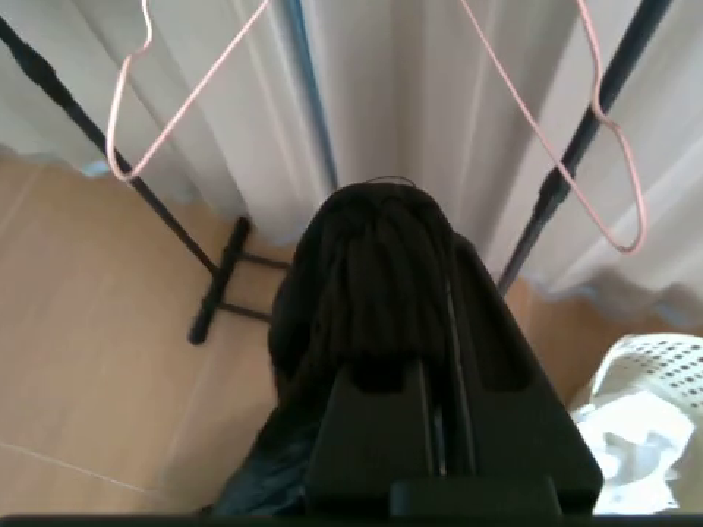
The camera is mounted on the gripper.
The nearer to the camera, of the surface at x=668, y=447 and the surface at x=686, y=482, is the surface at x=668, y=447.
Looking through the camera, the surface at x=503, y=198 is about 966 mm away.
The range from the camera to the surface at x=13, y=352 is 1435 mm.
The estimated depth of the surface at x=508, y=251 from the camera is 1195 mm.
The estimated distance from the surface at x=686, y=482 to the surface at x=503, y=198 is 770 mm.
